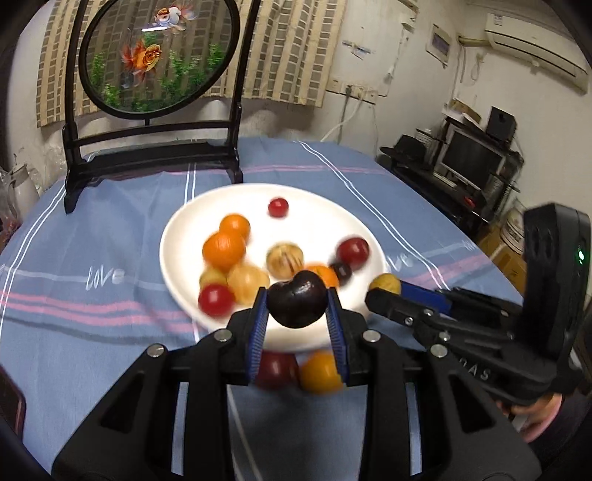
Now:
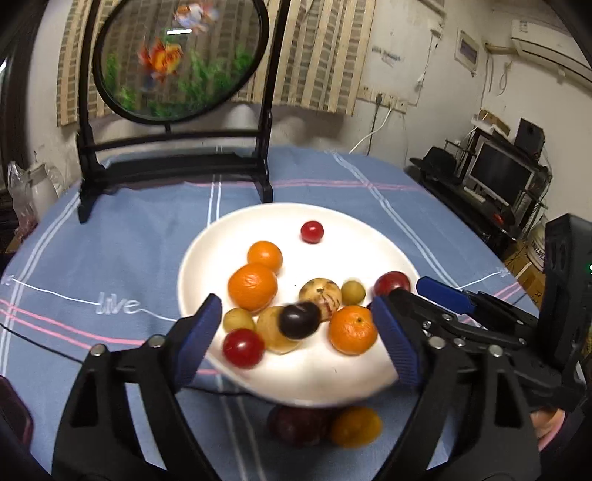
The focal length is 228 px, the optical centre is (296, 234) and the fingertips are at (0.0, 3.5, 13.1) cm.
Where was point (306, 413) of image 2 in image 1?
[276, 358]
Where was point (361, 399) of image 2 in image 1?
[325, 344]
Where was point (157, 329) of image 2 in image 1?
[143, 291]
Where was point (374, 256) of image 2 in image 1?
[336, 226]
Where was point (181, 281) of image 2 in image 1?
[162, 251]
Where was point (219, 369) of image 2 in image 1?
[194, 317]
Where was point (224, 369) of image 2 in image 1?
[198, 317]
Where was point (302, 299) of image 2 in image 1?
[268, 262]
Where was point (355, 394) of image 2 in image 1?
[318, 337]
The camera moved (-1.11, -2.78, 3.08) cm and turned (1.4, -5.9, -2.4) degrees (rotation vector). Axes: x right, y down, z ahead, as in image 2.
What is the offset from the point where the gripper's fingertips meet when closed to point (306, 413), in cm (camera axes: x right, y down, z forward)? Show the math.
Same point in image 1: (276, 358)
Lens distortion: too large to triangulate
Depth by eye ≈ 11.6 cm
Right of the camera ≈ 0.7 cm
Down from the camera ≈ 11.8 cm
From the fingertips = (right, down, depth) - fingertips = (0.7, 11.8, 11.6) - (0.0, 3.5, 13.1) = (0.7, 8.3, -1.5) cm
Between the fingers? no
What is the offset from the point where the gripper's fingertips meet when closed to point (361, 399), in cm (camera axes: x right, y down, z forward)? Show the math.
Same point in image 1: (325, 344)
Lens distortion: too large to triangulate
Depth by eye ≈ 12.4 cm
Right of the camera ≈ 4.6 cm
Down from the camera ≈ 11.5 cm
From the fingertips = (right, down, depth) - fingertips = (4.6, 11.5, 12.4) - (0.0, 3.5, 13.1) = (4.6, 8.0, -0.7) cm
Between the fingers? no
